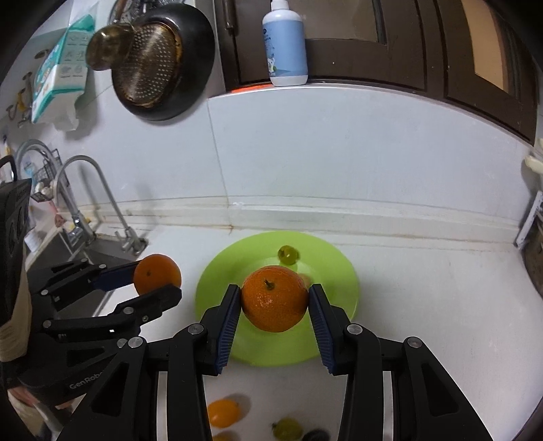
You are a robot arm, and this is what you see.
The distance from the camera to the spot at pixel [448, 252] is 29.1 centimetres.
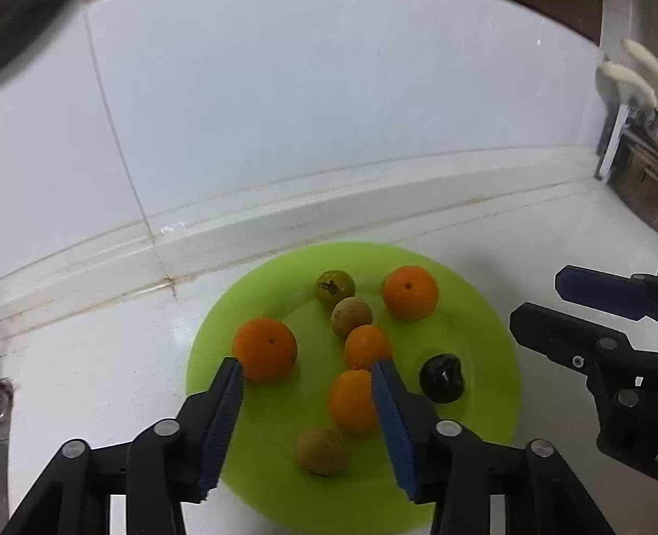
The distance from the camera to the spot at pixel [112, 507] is 13.1 centimetres.
